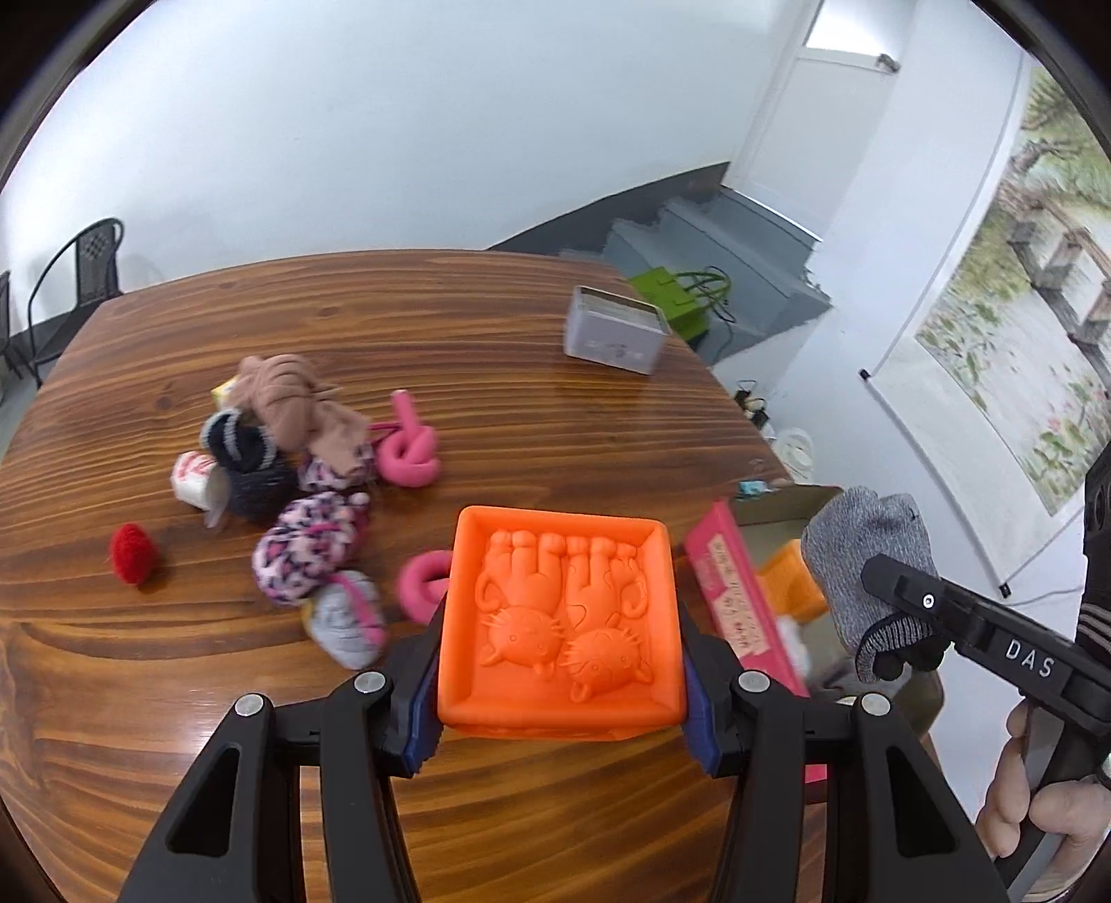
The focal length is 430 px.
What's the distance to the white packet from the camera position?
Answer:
Approx. 217 mm
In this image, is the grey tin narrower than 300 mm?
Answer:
Yep
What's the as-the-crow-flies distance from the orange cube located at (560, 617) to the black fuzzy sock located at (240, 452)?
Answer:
Approx. 253 mm
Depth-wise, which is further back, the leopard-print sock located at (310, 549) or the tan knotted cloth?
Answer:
The tan knotted cloth
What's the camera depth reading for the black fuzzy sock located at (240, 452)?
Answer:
Approx. 223 mm
